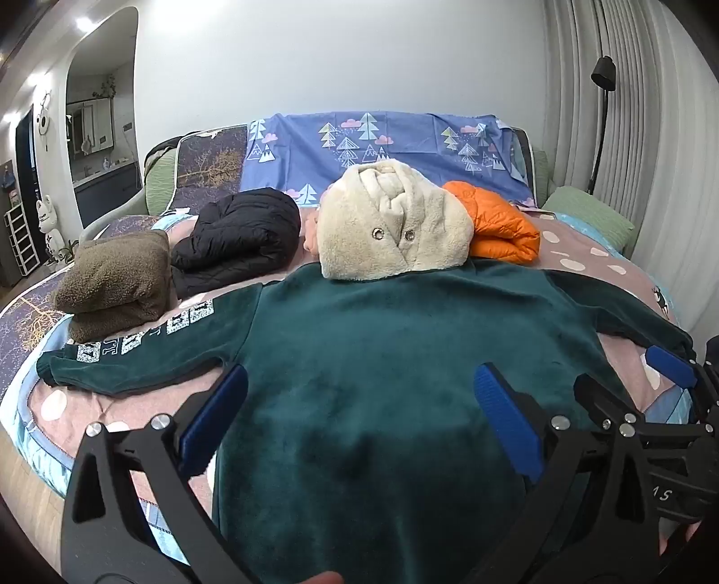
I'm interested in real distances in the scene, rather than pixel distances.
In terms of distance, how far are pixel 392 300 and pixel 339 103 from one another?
1.314 metres

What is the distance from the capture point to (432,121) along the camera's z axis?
119.3 cm

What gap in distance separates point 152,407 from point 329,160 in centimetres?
122.5

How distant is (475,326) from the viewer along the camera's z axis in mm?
349

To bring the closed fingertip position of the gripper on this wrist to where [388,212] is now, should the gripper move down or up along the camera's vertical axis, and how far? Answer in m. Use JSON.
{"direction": "up", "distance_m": 0.150}

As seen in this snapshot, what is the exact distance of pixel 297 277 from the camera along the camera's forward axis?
44.1cm

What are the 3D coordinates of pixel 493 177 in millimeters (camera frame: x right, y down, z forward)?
(673, -549, 1202)

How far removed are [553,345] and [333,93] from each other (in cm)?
149.3

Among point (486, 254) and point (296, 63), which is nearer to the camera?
point (486, 254)

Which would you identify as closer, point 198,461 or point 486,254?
point 198,461

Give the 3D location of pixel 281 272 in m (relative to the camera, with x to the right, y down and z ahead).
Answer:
(-0.141, -0.026, 0.497)

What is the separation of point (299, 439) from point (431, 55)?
5.751ft

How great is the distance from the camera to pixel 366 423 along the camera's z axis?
0.226 metres

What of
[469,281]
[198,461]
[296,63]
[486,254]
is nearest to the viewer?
[198,461]

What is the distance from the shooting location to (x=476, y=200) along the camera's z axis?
533mm

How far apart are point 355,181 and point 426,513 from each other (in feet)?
1.533

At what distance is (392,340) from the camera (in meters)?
0.336

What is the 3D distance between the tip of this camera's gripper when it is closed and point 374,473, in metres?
0.127

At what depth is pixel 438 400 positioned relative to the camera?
0.251m

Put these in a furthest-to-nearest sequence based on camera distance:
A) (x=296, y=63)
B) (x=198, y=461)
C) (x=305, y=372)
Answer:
(x=296, y=63), (x=305, y=372), (x=198, y=461)

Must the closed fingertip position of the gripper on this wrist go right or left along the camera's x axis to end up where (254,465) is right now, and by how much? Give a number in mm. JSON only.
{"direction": "left", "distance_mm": 89}

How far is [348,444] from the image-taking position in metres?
0.207

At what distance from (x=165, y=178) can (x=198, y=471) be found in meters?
1.705

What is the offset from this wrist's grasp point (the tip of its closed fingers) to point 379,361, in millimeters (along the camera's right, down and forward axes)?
(23, 50, 174)

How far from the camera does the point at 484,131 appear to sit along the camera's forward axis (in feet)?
3.807

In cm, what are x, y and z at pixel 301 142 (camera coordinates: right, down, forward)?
(-27.7, -69.6, 119.6)
